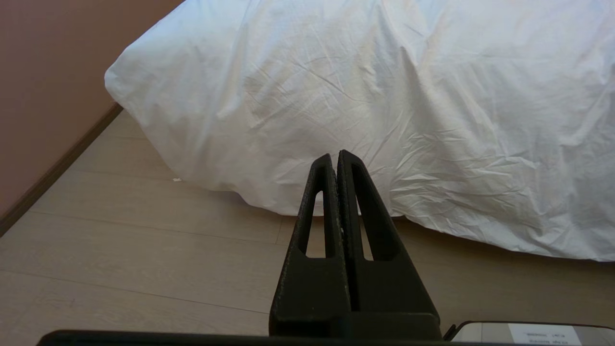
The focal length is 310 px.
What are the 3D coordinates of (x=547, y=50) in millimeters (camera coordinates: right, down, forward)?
(361, -192, 469)

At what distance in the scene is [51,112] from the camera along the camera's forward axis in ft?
3.509

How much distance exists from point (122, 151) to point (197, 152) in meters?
0.675

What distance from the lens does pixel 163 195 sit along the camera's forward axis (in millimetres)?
1016

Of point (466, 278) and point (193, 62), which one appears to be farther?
point (466, 278)

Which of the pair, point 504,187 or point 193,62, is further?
point 193,62

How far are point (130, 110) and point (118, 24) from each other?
33.25 inches

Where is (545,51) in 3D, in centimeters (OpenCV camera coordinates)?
(35.7, -19.1, 46.9)

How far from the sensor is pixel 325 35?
1.718 ft

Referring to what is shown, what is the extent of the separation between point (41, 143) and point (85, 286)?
55.5 centimetres

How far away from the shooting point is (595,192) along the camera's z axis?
1.691ft

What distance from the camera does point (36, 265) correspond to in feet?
2.905

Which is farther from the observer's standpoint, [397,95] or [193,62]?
[193,62]

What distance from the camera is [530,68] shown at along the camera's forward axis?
468 millimetres

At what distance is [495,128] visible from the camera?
494mm

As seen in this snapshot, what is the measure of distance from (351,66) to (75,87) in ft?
3.640

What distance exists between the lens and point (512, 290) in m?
0.742
